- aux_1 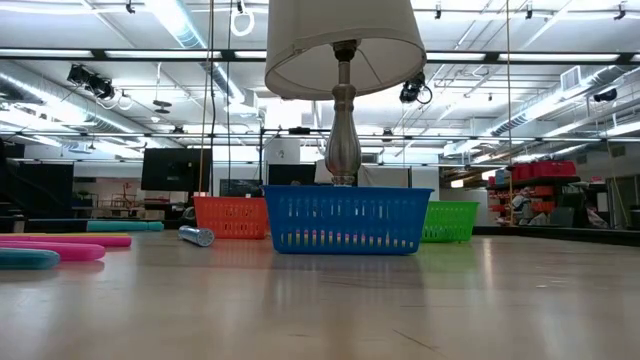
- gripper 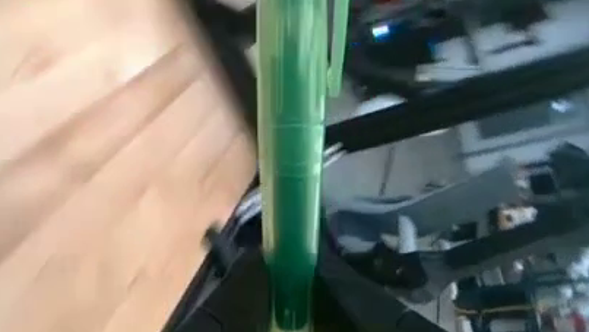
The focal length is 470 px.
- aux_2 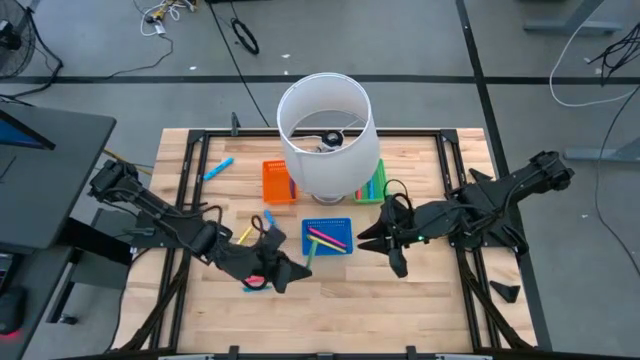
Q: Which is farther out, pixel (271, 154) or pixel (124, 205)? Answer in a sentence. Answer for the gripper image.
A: Comparing pixel (124, 205) and pixel (271, 154), the more distant object is pixel (124, 205).
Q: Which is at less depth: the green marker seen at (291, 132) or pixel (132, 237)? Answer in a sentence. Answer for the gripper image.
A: Out of the green marker seen at (291, 132) and pixel (132, 237), closest to the camera is the green marker seen at (291, 132).
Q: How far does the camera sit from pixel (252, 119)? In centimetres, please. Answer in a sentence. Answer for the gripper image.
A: Pixel (252, 119) sits 65.5 cm from the camera.
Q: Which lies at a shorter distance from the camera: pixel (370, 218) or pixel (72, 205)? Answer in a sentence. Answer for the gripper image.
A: Between pixel (370, 218) and pixel (72, 205), the one that comes first in depth is pixel (72, 205).
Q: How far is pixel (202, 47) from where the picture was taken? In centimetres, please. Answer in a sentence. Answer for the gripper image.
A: Pixel (202, 47) has a depth from the camera of 60.0 cm.
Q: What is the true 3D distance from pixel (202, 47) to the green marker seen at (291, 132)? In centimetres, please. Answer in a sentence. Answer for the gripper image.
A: The actual distance between pixel (202, 47) and the green marker seen at (291, 132) is close to 54.5 cm.
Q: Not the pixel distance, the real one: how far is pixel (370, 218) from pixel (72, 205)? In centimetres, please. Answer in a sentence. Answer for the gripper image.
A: The real-world distance between pixel (370, 218) and pixel (72, 205) is approximately 149.5 cm.
